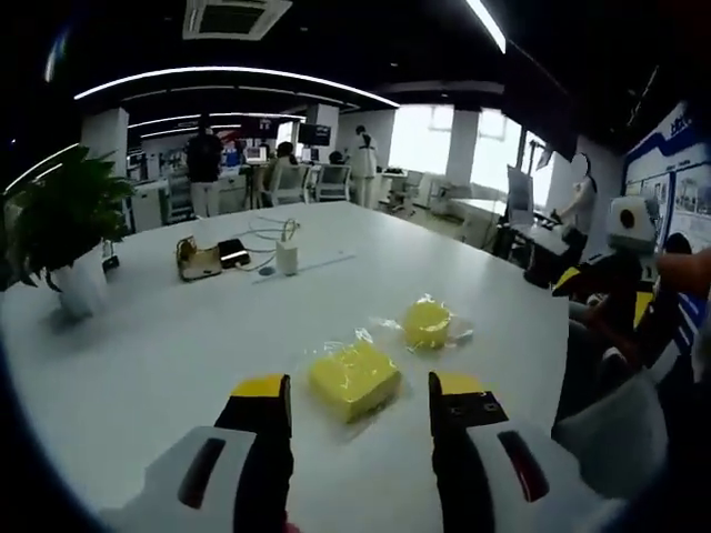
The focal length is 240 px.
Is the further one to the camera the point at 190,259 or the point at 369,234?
the point at 369,234

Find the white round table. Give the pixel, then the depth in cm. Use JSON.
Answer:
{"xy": [167, 355], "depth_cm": 24.0}

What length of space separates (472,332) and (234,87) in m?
5.895

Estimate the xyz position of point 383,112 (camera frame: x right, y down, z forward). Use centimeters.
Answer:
(63.5, -413.2, 532.2)

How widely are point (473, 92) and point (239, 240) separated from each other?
477.3 centimetres

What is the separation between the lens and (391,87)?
3.960m

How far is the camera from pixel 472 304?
466 millimetres

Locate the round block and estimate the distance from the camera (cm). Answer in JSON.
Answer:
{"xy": [427, 323], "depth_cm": 34.0}

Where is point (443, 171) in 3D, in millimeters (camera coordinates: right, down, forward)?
(1853, -2105, 4680)

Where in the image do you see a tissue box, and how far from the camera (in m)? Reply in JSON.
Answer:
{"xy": [201, 263], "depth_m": 0.432}

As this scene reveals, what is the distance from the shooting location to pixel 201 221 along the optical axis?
2.621 ft

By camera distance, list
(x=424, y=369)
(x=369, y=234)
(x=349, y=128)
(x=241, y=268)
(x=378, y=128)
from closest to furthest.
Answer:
(x=424, y=369) < (x=241, y=268) < (x=369, y=234) < (x=378, y=128) < (x=349, y=128)

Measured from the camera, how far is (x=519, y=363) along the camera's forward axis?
308 mm

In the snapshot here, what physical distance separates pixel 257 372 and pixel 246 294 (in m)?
0.191

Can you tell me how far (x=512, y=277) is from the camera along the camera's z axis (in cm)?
62.4

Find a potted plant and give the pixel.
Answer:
(67, 227)

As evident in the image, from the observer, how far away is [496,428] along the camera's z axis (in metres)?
0.048

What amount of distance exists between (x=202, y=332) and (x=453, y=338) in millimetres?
416

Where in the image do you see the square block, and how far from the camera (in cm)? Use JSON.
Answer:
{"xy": [353, 379], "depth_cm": 23.5}

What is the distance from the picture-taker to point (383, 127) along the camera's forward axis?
5452 mm

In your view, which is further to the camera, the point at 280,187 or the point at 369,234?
the point at 280,187

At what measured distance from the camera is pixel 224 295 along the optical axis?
0.399m

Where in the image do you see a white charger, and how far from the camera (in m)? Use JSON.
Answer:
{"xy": [287, 257], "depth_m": 0.483}
